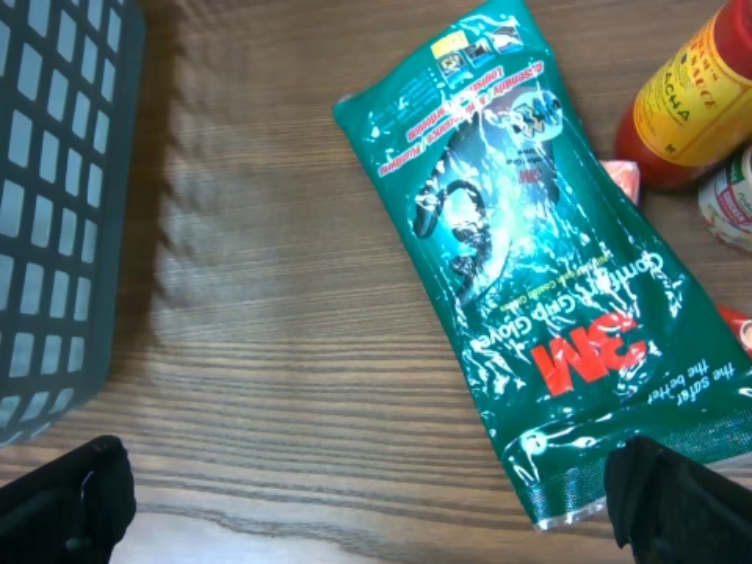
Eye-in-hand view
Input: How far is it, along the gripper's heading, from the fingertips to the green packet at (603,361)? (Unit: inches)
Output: 6.1 inches or so.
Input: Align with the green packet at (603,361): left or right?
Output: Looks like right.
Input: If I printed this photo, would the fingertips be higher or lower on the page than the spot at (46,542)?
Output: In the photo, the fingertips appear higher than the spot at (46,542).
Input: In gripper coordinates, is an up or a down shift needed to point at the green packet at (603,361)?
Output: Move the gripper down.
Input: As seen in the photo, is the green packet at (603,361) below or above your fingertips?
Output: In the photo, the green packet at (603,361) is above the fingertips.
